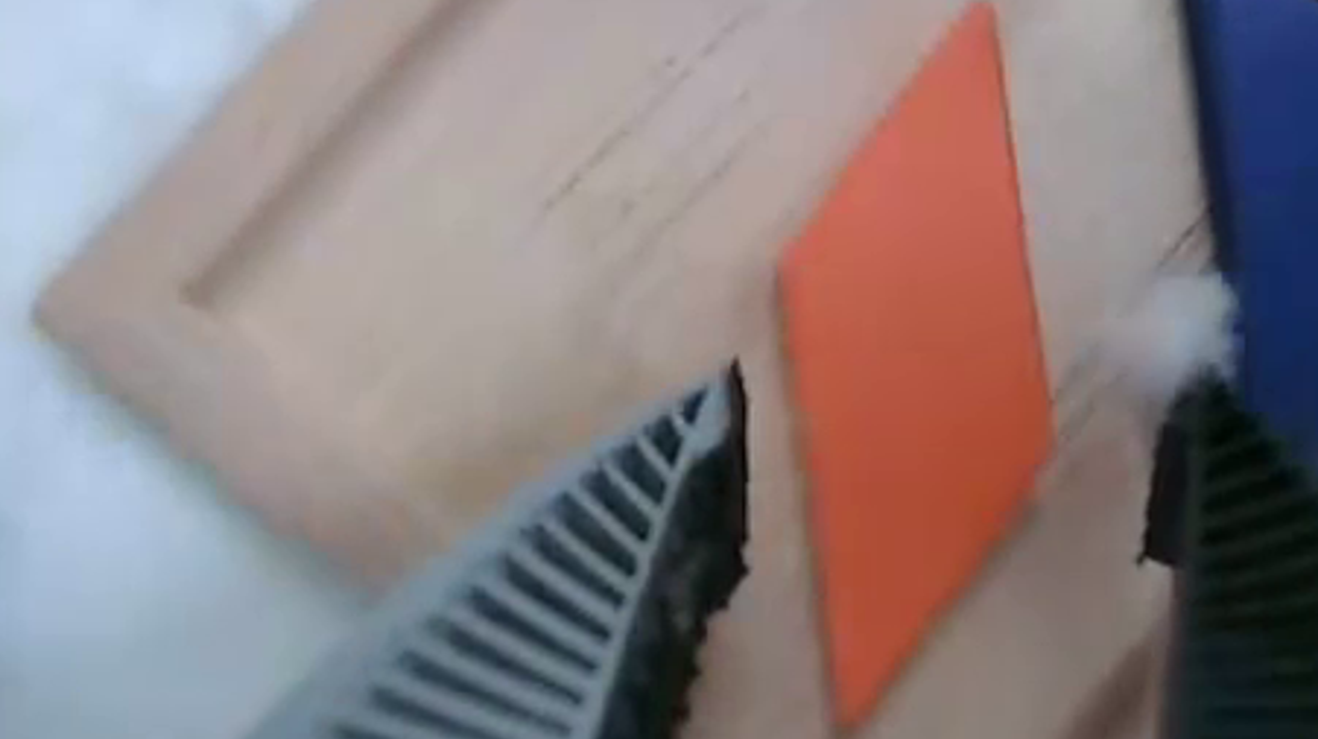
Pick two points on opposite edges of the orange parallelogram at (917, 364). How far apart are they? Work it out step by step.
True span ≈ 2.8 cm
Edge pixels: (786, 382), (1041, 348)
Span in pixels = √((1041 − 786)² + (382 − 348)²) = 257 px
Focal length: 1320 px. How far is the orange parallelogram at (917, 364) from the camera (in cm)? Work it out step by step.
Depth = focal length × true span / span in pixels = 1320 × 2.8 / 257 = 14.4 cm
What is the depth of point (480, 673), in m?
0.087
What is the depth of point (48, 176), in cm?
13.8
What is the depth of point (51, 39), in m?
0.139
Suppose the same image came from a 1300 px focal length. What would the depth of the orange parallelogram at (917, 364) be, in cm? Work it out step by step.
Depth = focal length × true span / span in pixels = 1300 × 2.8 / 257 = 14.2 cm
